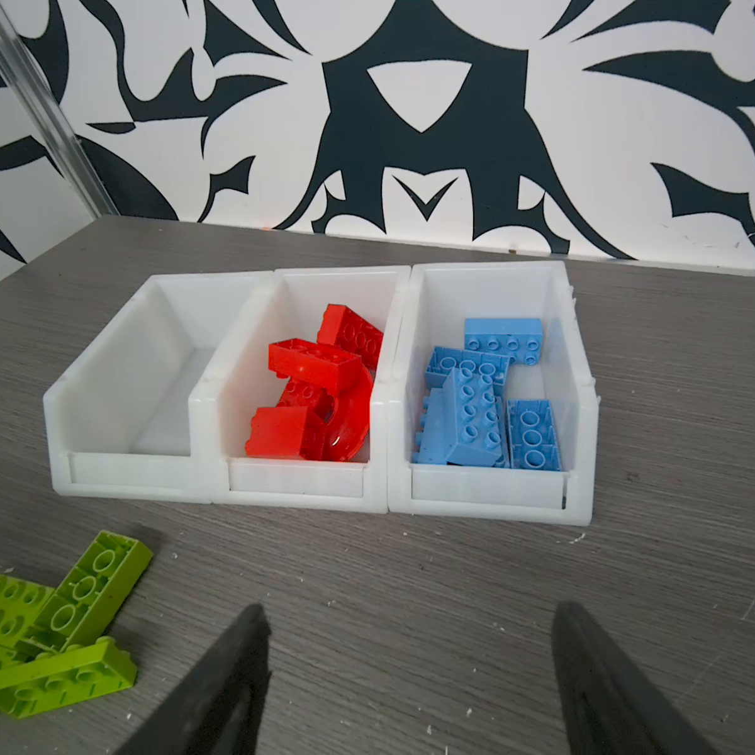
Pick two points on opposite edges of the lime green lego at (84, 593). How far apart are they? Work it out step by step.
Physical span ~ 4.0 cm
Edges: (63, 579), (115, 614)
Span in pixels = sqrt((115 - 63)**2 + (614 - 579)**2) = 63 px
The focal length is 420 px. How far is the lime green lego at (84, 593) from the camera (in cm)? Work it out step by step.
Depth = focal length * physical span / span in pixels = 420 * 4.0 / 63 = 26.7 cm
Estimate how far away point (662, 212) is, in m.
0.456
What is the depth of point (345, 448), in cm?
29.6
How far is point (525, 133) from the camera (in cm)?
45.5
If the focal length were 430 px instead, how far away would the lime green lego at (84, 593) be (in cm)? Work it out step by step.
Depth = focal length * physical span / span in pixels = 430 * 4.0 / 63 = 27.3 cm
